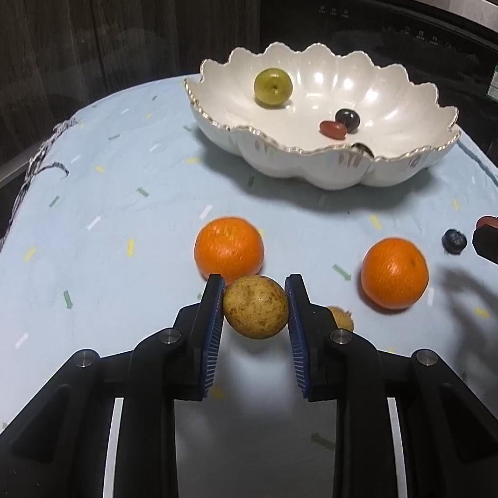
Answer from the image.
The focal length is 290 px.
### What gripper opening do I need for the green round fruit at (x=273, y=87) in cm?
4.8

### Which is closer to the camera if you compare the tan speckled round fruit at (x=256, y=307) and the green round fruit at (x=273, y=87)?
tan speckled round fruit

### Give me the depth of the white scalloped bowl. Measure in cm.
18.9

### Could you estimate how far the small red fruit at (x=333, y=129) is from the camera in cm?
28.8

